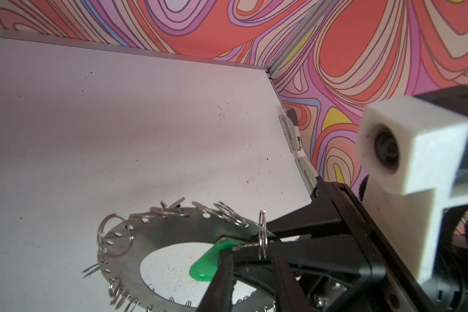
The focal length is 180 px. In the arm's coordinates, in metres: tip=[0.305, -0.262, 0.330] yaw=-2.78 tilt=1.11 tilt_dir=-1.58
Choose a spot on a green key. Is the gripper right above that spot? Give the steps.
Green key: pixel (206, 264)
Spot straight below the gripper: (239, 265)
Gap right in the picture: about -0.009 m
Gap up in the picture: about 0.001 m
Picture right, in the arm's axes = (cos(yaw), sin(yaw)) = (cos(-2.78), sin(-2.78)) = (-0.935, -0.354)
Picture up, in the arm's axes = (-sin(yaw), cos(yaw)) = (0.354, -0.935)
Move = gap right * picture right + gap up * picture up = -0.009 * (-0.935, -0.354) + 0.001 * (0.354, -0.935) = (0.009, 0.002) m
Goal = tip + move = (0.305, -0.262) + (0.009, 0.002) = (0.314, -0.260) m
Length of the move = sqrt(0.009^2 + 0.002^2) = 0.009 m
Lined up (within 0.02 m)? 0.009 < 0.02, so yes
